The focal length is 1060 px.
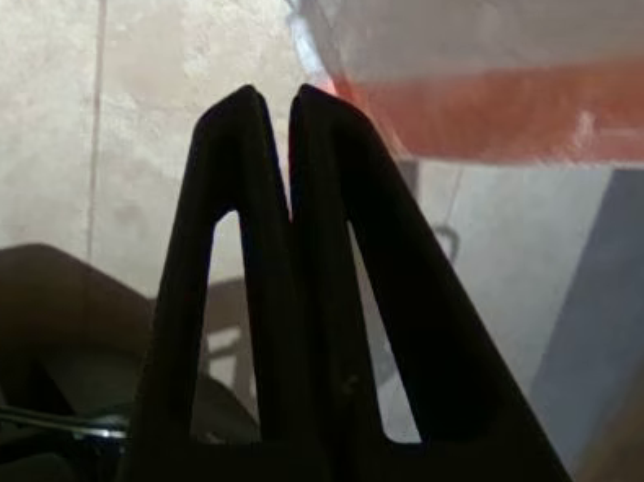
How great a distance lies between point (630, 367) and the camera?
1136 millimetres

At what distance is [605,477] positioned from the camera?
124.5cm

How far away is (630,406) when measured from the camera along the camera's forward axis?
1.18 meters

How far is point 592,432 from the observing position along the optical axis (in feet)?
3.84

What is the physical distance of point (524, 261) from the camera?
3.102 ft

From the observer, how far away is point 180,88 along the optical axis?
25.49 inches

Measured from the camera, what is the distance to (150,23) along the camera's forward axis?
60.9 cm

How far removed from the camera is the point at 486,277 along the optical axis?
0.93m

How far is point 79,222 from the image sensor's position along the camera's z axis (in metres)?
0.65
